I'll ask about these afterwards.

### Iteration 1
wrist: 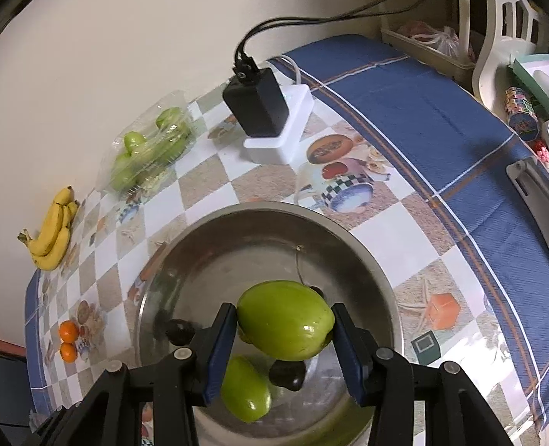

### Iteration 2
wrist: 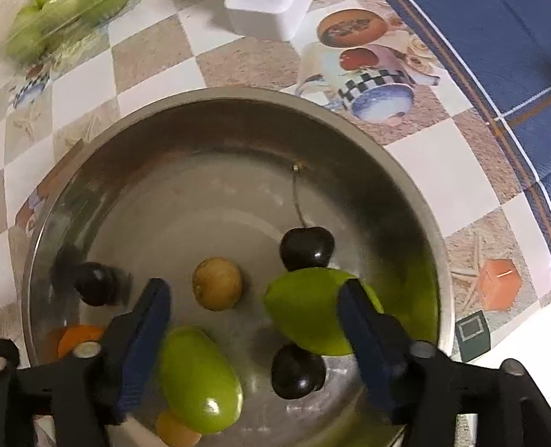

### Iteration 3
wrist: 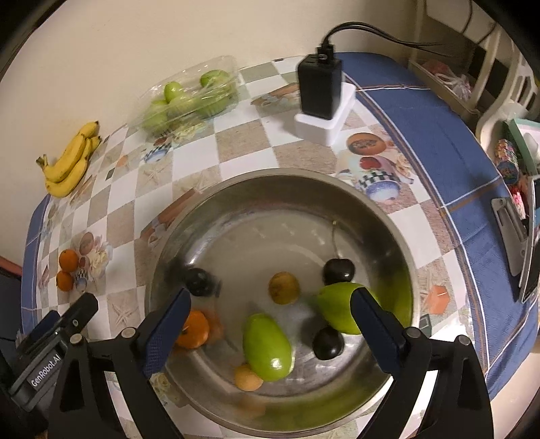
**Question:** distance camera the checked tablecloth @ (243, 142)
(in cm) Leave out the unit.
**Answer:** 24.6

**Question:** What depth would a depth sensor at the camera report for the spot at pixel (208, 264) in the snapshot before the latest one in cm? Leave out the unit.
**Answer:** 16.0

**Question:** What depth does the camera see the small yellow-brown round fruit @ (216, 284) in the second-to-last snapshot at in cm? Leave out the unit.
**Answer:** 15.5

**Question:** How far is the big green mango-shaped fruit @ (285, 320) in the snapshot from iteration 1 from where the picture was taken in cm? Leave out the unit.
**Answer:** 9.5

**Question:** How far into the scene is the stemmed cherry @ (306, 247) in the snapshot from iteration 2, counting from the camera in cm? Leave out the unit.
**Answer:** 15.7

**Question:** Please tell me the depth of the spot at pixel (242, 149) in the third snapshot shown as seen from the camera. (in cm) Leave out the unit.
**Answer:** 24.1

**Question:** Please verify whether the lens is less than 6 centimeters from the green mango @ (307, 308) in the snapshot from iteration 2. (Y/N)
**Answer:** N

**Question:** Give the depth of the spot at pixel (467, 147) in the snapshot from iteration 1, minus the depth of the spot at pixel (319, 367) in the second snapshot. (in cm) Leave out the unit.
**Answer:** 4.3

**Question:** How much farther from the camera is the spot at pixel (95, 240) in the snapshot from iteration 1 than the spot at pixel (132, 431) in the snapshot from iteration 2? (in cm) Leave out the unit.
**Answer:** 17.2

